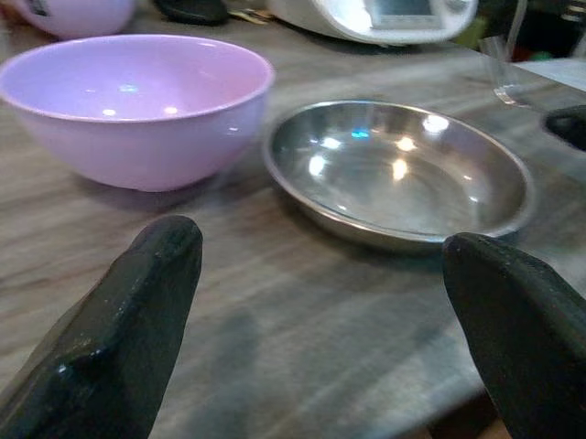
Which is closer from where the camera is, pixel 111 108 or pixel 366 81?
pixel 111 108

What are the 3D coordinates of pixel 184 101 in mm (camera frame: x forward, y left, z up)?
(264, 79, 83)

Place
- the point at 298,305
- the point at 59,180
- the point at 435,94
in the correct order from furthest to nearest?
the point at 435,94 > the point at 59,180 > the point at 298,305

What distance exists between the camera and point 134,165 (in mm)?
180

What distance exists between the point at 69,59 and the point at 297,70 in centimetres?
25.6

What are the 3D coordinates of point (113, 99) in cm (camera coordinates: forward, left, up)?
(24.7, 12.2, 7.9)

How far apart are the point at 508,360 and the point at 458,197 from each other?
17.7 cm

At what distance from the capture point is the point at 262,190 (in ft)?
0.76

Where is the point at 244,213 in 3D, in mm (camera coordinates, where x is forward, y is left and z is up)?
(214, 30, 2)

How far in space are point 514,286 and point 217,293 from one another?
0.13 meters

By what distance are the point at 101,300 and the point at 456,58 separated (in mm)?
578

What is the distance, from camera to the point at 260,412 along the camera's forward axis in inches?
5.15

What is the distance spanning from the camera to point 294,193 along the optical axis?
0.609 feet

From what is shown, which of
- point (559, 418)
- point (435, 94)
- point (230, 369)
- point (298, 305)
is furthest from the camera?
point (435, 94)

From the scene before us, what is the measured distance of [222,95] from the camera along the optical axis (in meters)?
0.26

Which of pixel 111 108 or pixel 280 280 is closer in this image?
pixel 280 280

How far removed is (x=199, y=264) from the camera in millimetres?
101

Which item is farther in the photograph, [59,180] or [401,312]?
[59,180]

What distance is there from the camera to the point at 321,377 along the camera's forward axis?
0.469 ft

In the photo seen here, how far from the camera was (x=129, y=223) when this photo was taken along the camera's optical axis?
7.95 inches

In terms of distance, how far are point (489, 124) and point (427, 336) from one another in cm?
26.3

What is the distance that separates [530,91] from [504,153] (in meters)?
0.27

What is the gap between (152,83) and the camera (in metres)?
0.26
